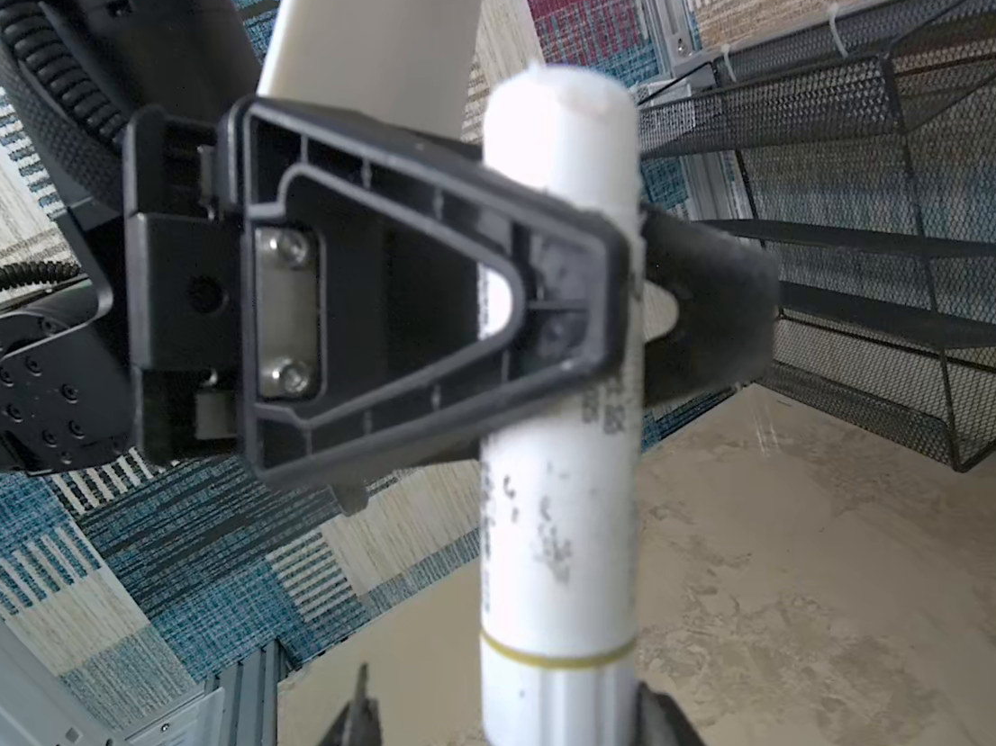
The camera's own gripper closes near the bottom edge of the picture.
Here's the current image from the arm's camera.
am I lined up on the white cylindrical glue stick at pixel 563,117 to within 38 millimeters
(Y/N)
N
